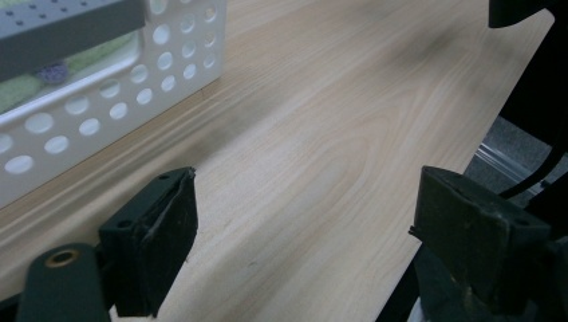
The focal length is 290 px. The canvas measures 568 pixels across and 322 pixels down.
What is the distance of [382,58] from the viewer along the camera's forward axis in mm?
250

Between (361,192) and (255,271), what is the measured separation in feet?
0.250

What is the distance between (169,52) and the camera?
0.142 meters

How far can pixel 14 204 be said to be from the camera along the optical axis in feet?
0.423

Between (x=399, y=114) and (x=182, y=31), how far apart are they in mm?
157

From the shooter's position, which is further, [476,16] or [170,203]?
[476,16]

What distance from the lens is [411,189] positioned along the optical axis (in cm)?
18.0

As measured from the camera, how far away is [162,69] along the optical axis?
146 millimetres

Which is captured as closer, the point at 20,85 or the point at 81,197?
the point at 20,85

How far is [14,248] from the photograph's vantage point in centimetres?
12.0

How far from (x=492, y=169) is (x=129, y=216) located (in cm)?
133.6

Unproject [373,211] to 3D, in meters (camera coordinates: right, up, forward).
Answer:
(0.051, -0.028, 0.166)

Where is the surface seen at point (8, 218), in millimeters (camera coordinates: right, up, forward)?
(-119, -25, 125)

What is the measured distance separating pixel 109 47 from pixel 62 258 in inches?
3.51

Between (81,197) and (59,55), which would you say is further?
(81,197)

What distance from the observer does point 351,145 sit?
18.9cm

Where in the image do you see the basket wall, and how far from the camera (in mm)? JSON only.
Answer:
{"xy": [101, 101], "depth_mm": 130}

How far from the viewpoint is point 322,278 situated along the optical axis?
0.458 ft
